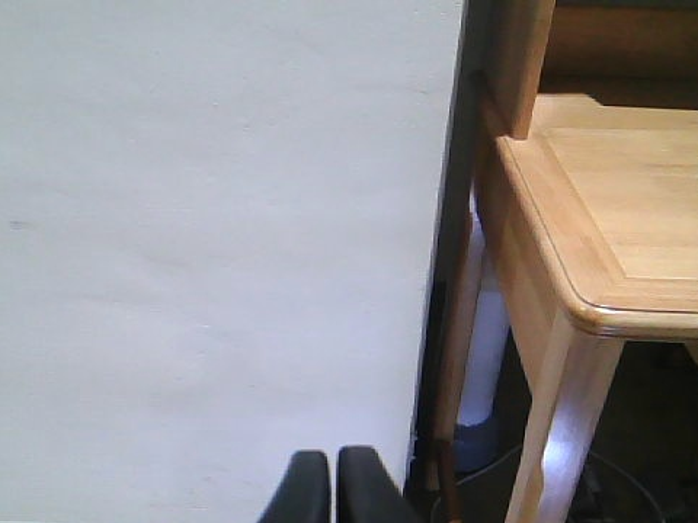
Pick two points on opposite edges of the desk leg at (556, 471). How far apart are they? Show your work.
True size ≈ 5.1 cm
Endpoints: (520, 460), (578, 479)
Apparent size = sqrt((578 - 520)^2 + (479 - 460)^2) = 61 px
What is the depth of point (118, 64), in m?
0.687
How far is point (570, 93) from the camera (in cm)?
84.3
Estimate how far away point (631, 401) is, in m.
1.551
